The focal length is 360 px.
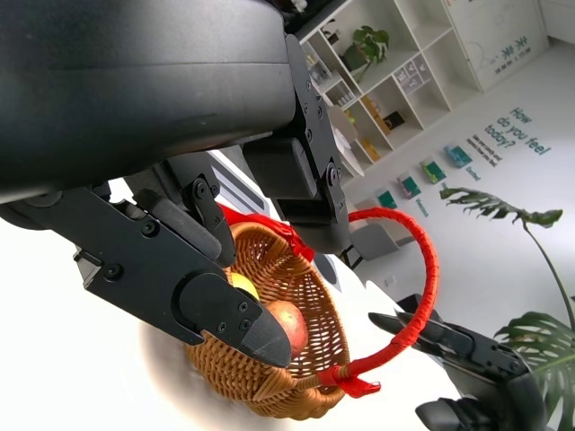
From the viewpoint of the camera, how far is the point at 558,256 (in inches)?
88.16

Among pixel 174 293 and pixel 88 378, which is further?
pixel 88 378

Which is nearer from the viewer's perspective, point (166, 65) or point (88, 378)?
point (166, 65)

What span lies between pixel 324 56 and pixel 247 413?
9.550ft

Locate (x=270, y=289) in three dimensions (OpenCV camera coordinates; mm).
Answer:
(-25, 86, 412)

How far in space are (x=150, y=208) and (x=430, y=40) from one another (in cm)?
337.1

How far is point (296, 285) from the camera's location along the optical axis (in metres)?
0.43

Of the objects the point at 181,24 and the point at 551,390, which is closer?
the point at 181,24

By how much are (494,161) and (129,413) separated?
313.9cm

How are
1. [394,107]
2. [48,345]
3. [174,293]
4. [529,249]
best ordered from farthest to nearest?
[394,107]
[529,249]
[48,345]
[174,293]

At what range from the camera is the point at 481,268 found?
2.48 meters

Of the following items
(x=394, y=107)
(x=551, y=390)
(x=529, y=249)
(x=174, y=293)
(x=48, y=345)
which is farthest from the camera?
(x=394, y=107)

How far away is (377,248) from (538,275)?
3.356 ft

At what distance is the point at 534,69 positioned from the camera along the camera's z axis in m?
3.02

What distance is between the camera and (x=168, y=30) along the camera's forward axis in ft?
0.21

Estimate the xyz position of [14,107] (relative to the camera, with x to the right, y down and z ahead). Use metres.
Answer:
(-0.042, -0.016, 0.053)

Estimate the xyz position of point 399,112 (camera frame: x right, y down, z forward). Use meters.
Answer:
(1.034, -0.993, 3.437)

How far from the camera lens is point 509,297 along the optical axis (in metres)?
2.28

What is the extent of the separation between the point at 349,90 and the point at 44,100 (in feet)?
10.48

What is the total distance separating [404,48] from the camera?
3022 millimetres

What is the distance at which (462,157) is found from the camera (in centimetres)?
300.4

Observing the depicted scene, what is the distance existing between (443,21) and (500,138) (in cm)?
107.1

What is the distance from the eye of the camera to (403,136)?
3505 mm
